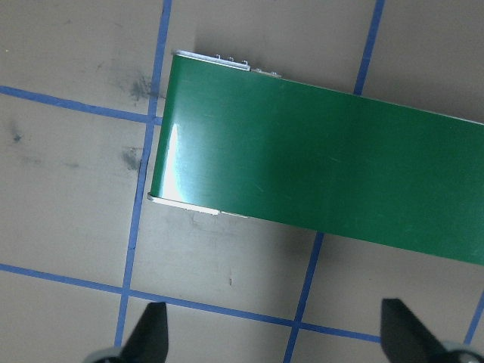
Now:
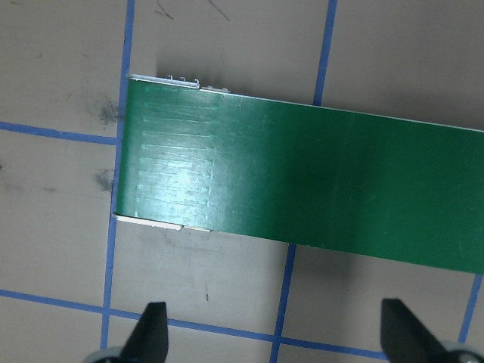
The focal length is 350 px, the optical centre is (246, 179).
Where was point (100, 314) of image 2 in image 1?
[119, 295]
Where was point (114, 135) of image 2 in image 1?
[145, 113]
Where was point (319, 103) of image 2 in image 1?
[360, 92]
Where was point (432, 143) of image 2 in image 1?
[474, 142]
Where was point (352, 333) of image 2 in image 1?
[370, 320]
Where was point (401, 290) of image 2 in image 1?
[418, 281]
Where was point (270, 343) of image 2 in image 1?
[289, 328]
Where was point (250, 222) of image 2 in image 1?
[290, 210]
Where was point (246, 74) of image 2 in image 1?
[289, 58]
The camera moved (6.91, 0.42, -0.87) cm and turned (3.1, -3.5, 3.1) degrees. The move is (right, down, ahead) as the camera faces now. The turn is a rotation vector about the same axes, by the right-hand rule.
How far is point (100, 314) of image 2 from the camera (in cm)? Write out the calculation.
Match in image 1: (119, 295)
Lens distortion: small
With the camera's turn undone = (119, 295) rotated by (-3.1, 3.5, -3.1) degrees = (147, 320)
Parallax in x = 147 − 100 = 47 px
Pixels from centre = 147 − 246 = -99 px
Depth = (focal length × move right − pixels from centre × move ahead) ÷ parallax = (350 × 6.91 − (-99) × (-0.87)) ÷ 47 = (2418.5 − 86.13) ÷ 47 = 2332.37 ÷ 47 = 49.6 cm
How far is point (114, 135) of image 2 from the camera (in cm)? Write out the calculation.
Match in image 1: (145, 113)
Lens distortion: small
With the camera's turn undone = (145, 113) rotated by (-3.1, 3.5, -3.1) degrees = (166, 138)
Parallax in x = 166 − 114 = 52 px
Pixels from centre = 166 − 246 = -80 px
Depth = (focal length × move right − pixels from centre × move ahead) ÷ parallax = (350 × 6.91 − (-80) × (-0.87)) ÷ 52 = (2418.5 − 69.6) ÷ 52 = 2348.9 ÷ 52 = 45.2 cm
